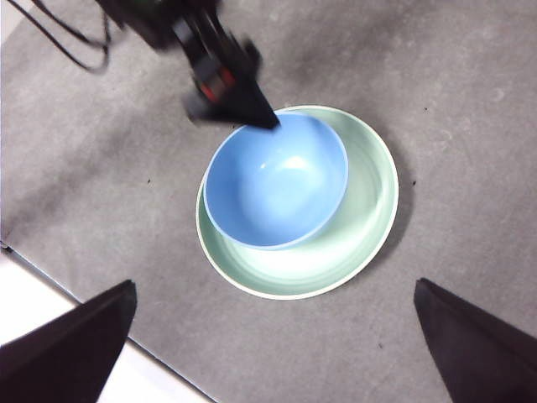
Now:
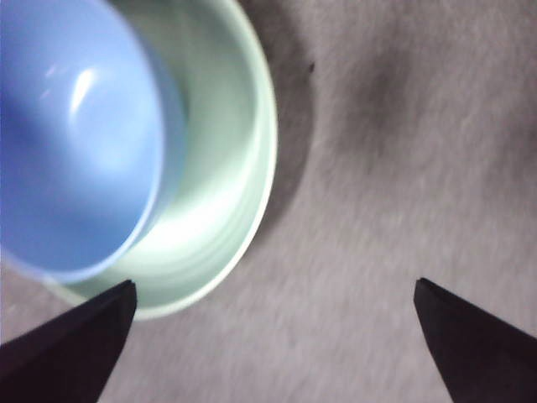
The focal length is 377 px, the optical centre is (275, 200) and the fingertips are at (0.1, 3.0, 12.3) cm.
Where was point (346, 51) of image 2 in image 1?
[435, 179]
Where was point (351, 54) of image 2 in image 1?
[438, 180]
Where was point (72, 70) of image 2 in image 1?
[286, 156]
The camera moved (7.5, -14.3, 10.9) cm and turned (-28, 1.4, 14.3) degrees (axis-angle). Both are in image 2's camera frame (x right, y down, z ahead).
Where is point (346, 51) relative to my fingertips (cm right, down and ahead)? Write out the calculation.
In image 1: (435, 179)
Lens distortion: small
Corrected for the turn = (435, 179) rotated by (28, -1.4, -14.3) degrees = (416, -74)
Disparity in y = -74 - 51 = -125 px
Pixels from centre = -74 - 200 = -274 px
Depth = (focal length × move down - pixels from centre × move ahead) / disparity = (377 × (-14.3) - (-274) × 10.9) / (-125) = (-5391.1 - (-2986.6)) / (-125) = -2404.5 / (-125) = 19.2 cm
Right of the camera = (x - centre x) × depth / focal length = (346 - 275) × 19.2 / 377 = 3.6 cm
Down from the camera = (y - centre y) × depth / focal length = (51 - 200) × 19.2 / 377 = -7.6 cm
From the fingertips = (right, down, depth) - fingertips = (3.6, -7.6, 19.2) - (0.1, 3.0, 12.3) = (3.5, -10.6, 6.9) cm
Would closing now pinch that exact spot? no
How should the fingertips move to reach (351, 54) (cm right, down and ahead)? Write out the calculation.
In image 1: (438, 180)
Lens distortion: small
Corrected for the turn = (438, 180) rotated by (28, -1.4, -14.3) degrees = (420, -74)
Disparity in y = -74 - 54 = -128 px
Pixels from centre = -74 - 200 = -274 px
Depth = (focal length × move down - pixels from centre × move ahead) / disparity = (377 × (-14.3) - (-274) × 10.9) / (-128) = (-5391.1 - (-2986.6)) / (-128) = -2404.5 / (-128) = 18.8 cm
Right of the camera = (x - centre x) × depth / focal length = (351 - 275) × 18.8 / 377 = 3.8 cm
Down from the camera = (y - centre y) × depth / focal length = (54 - 200) × 18.8 / 377 = -7.3 cm
From the fingertips = (right, down, depth) - fingertips = (3.8, -7.3, 18.8) - (0.1, 3.0, 12.3) = (3.7, -10.3, 6.5) cm
Would closing now pinch that exact spot? no
